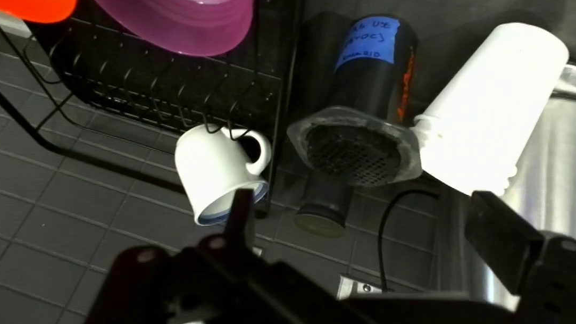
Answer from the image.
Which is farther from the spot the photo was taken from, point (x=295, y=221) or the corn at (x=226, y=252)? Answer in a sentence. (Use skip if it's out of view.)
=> skip
Can you estimate how far the dark container at (x=369, y=75) is from point (x=224, y=36)? Tell me briefly. (Use skip if it's out of view.)
=> Close to 10.9 cm.
